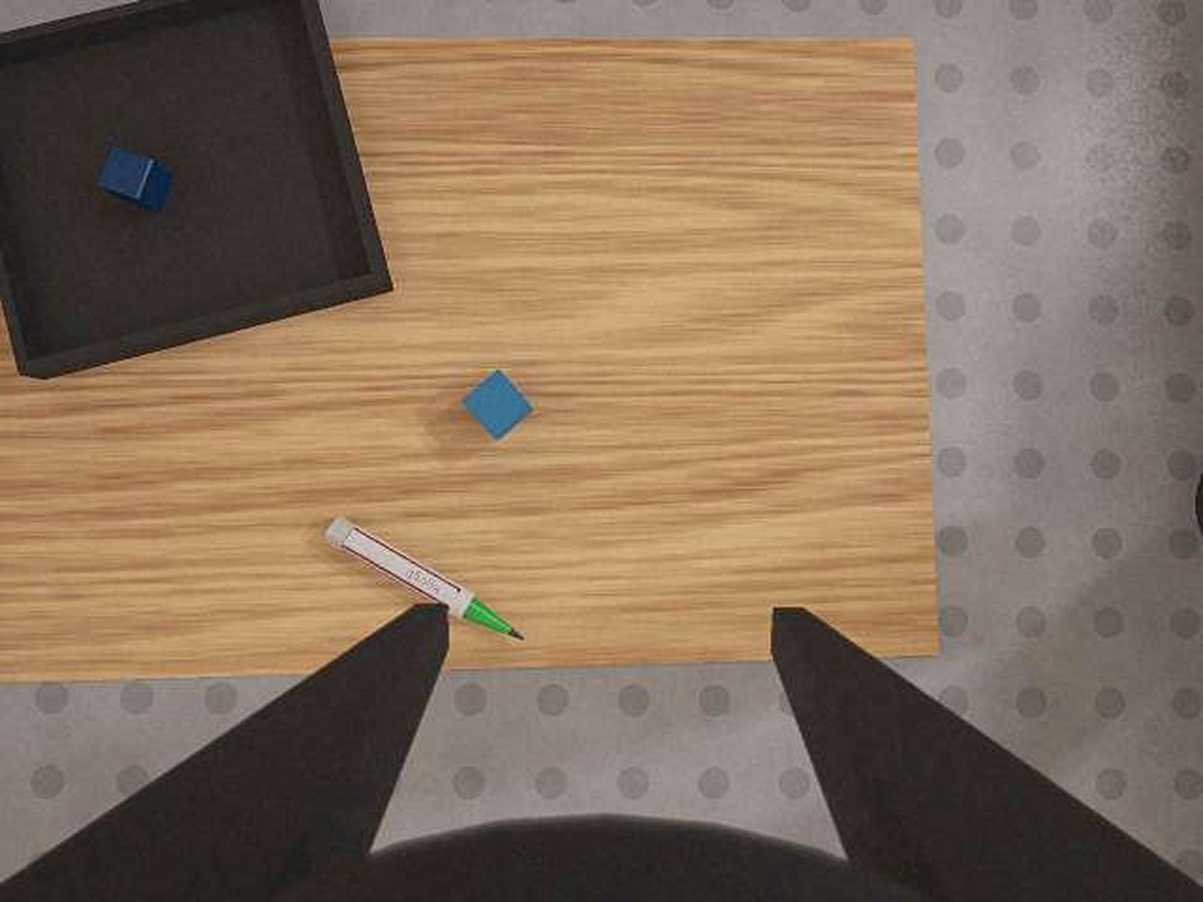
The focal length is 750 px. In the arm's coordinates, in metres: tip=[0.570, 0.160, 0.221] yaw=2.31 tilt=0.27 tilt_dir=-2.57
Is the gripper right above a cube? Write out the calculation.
Cube: at (497, 404)
Going straight down, the gripper lands at: (588, 538)
Error right in the image ≈ -0.051 m
Error up in the image ≈ 0.075 m
Image right, in the arm's axes = (cos(yaw), sin(yaw)) = (cos(2.31), sin(2.31)) = (-0.674, 0.739)
Image up, in the arm's axes = (-sin(yaw), cos(yaw)) = (-0.739, -0.674)
Move = error right × image right + error up × image up = -0.051 × (-0.674, 0.739) + 0.075 × (-0.739, -0.674) = (-0.021, -0.088) m
New position = tip + move = (0.570, 0.160) + (-0.021, -0.088) = (0.549, 0.072) m
Length of the move = √((-0.021)² + (-0.088)²) = 0.090 m
Lined up (within 0.02 m)? 0.090 ≥ 0.02, so no
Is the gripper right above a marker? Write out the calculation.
Marker: at (412, 574)
Going straight down, the gripper lands at: (588, 538)
Error right in the image ≈ -0.097 m
Error up in the image ≈ -0.019 m
Image right, in the arm's axes = (cos(yaw), sin(yaw)) = (cos(2.31), sin(2.31)) = (-0.674, 0.739)
Image up, in the arm's axes = (-sin(yaw), cos(yaw)) = (-0.739, -0.674)
Move = error right × image right + error up × image up = -0.097 × (-0.674, 0.739) + (-0.019) × (-0.739, -0.674) = (0.079, -0.059) m
New position = tip + move = (0.570, 0.160) + (0.079, -0.059) = (0.649, 0.101) m
Length of the move = √(0.079² + (-0.059)²) = 0.099 m
Lined up (within 0.02 m)? 0.099 ≥ 0.02, so no
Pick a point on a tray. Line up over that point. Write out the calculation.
Tray: at (230, 198)
Going straight down, the gripper lands at: (588, 538)
Error right in the image ≈ -0.211 m
Error up in the image ≈ 0.198 m
Image right, in the arm's axes = (cos(yaw), sin(yaw)) = (cos(2.31), sin(2.31)) = (-0.674, 0.739)
Image up, in the arm's axes = (-sin(yaw), cos(yaw)) = (-0.739, -0.674)
Move = error right × image right + error up × image up = -0.211 × (-0.674, 0.739) + 0.198 × (-0.739, -0.674) = (-0.004, -0.289) m
New position = tip + move = (0.570, 0.160) + (-0.004, -0.289) = (0.566, -0.129) m
Length of the move = √((-0.004)² + (-0.289)²) = 0.289 m
Already lined up (within 0.02 m)? 0.289 ≥ 0.02, so no
